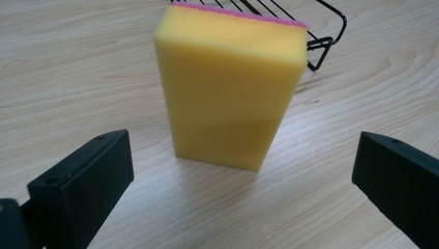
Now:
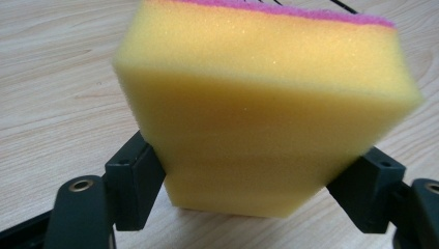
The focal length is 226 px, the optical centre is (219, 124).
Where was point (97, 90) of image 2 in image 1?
[122, 72]
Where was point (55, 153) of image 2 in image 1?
[89, 117]
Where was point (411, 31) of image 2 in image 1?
[399, 33]
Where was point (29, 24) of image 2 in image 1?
[68, 20]
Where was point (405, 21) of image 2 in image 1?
[394, 24]
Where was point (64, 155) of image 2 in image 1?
[96, 119]
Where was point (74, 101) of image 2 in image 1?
[103, 79]
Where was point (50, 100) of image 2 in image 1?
[84, 78]
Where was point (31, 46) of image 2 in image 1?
[69, 37]
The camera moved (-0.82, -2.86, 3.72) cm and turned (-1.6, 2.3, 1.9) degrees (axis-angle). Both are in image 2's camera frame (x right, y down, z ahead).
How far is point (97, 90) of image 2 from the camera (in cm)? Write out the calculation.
Match in image 1: (122, 72)
Lens distortion: small
With the camera's turn undone = (122, 72) rotated by (1.6, -2.3, -1.9) degrees = (109, 68)
Parallax in y = 68 − 90 = -22 px
Pixels from centre = 68 − 124 = -56 px
Depth = (focal length × move down − pixels from centre × move ahead) / parallax = (226 × (-2.86) − (-56) × 3.72) / (-22) = (-646.36 − (-208.32)) / (-22) = -438.04 / (-22) = 19.9 cm
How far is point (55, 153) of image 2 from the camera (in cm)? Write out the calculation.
Match in image 1: (89, 117)
Lens distortion: small
With the camera's turn undone = (89, 117) rotated by (1.6, -2.3, -1.9) degrees = (76, 115)
Parallax in y = 115 − 153 = -38 px
Pixels from centre = 115 − 124 = -9 px
Depth = (focal length × move down − pixels from centre × move ahead) / parallax = (226 × (-2.86) − (-9) × 3.72) / (-38) = (-646.36 − (-33.48)) / (-38) = -612.88 / (-38) = 16.1 cm
